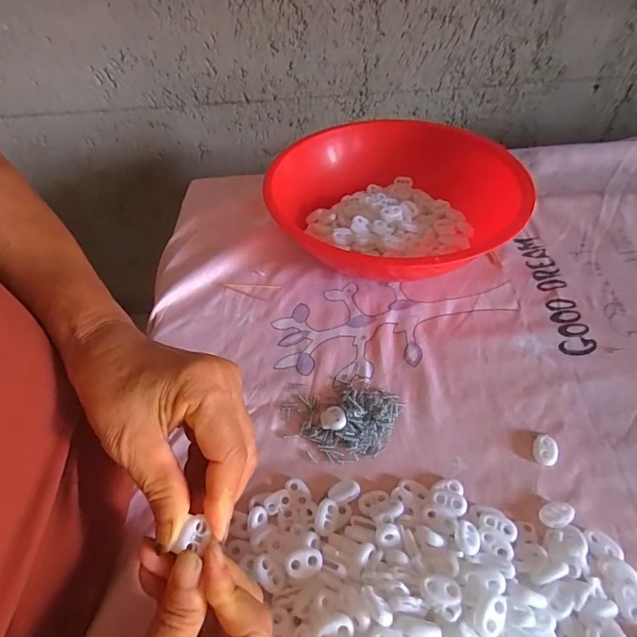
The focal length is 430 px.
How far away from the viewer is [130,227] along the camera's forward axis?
81.3 centimetres

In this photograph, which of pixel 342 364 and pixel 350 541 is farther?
pixel 342 364

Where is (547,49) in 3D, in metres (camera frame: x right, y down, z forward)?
(0.342, -0.405, 0.678)

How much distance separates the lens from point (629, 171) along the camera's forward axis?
56.0cm

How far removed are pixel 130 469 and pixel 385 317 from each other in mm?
264

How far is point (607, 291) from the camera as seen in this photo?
430 millimetres

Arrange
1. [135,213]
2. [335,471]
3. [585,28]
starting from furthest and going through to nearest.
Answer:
[135,213]
[585,28]
[335,471]

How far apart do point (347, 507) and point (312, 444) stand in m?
0.053

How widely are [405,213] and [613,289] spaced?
0.209 metres

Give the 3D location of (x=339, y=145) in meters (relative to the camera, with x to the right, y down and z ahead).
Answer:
(0.022, -0.193, 0.484)

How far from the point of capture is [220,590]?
0.199 metres

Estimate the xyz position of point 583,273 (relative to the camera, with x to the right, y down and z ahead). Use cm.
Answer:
(26.1, -4.5, 44.8)

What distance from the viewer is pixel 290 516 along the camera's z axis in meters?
0.291

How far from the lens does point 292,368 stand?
375 mm

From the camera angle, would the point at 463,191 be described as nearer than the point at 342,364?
No

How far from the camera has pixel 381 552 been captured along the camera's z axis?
0.854 ft

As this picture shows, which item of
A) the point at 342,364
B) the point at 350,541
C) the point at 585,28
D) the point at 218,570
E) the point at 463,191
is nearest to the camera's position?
the point at 218,570

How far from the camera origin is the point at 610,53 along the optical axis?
2.270ft

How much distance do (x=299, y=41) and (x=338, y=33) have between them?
5.7 centimetres

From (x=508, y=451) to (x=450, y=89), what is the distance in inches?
23.93

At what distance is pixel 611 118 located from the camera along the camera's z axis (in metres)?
0.772

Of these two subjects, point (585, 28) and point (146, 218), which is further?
point (146, 218)

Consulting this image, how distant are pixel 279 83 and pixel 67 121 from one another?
35.6cm
